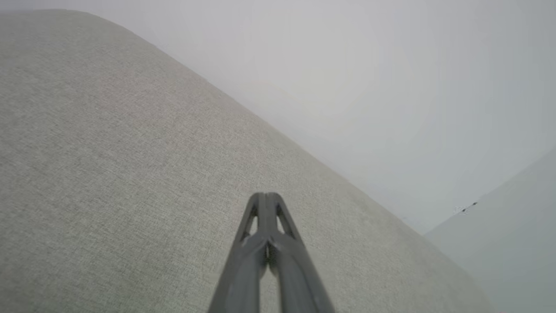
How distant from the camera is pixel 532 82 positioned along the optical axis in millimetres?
605

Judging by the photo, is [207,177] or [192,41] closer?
[207,177]

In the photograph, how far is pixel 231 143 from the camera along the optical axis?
0.344m

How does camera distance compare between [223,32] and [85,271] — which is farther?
[223,32]

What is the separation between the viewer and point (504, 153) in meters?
0.704

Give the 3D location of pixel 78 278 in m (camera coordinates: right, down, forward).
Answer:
(-0.123, 0.075, 0.149)

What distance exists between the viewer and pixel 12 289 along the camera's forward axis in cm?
12.7

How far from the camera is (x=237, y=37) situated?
0.571 meters

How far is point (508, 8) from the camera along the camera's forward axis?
0.524 metres

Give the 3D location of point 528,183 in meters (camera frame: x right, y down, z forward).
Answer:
(0.731, 0.077, 0.752)

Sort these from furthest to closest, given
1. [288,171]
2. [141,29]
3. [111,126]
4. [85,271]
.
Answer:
[141,29] → [288,171] → [111,126] → [85,271]

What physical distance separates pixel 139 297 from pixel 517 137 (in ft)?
2.943

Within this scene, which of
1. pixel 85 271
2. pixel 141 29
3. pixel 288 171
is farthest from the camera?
pixel 141 29

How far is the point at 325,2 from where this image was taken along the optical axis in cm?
53.3

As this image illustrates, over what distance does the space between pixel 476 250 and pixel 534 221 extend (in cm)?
19.6

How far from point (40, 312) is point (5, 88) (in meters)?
0.194

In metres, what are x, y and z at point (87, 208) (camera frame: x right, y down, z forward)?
(-0.137, 0.038, 0.177)

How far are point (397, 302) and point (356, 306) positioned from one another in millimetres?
84

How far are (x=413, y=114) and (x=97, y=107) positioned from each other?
2.159 feet

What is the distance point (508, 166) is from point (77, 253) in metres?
0.957

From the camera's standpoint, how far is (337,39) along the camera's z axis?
0.570m

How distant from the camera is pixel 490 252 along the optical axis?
2.967ft

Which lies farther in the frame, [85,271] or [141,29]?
[141,29]
